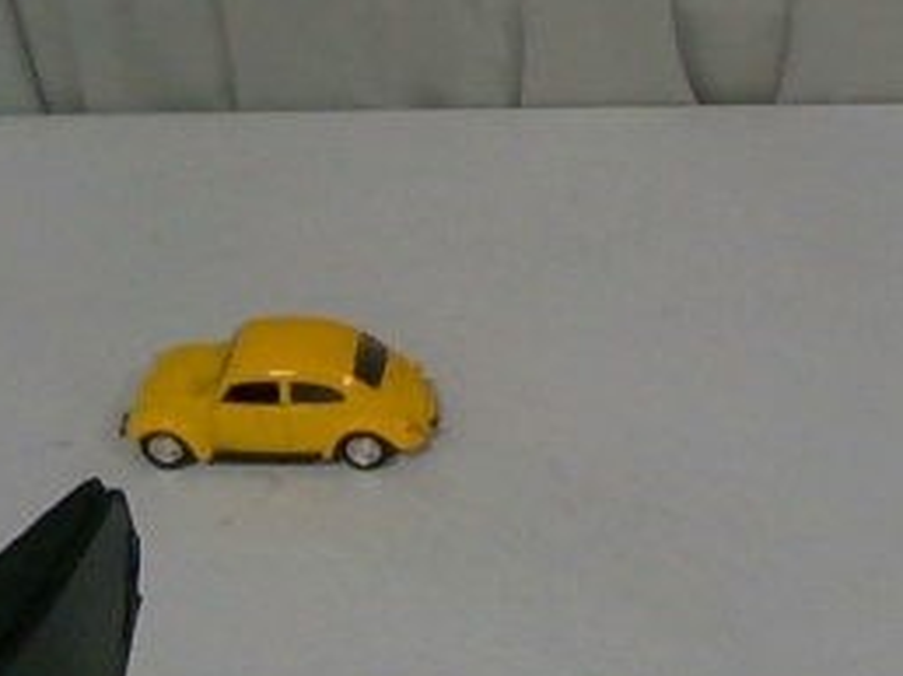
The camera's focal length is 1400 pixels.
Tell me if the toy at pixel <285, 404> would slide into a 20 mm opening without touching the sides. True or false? False.
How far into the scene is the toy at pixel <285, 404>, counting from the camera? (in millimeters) 453 mm.
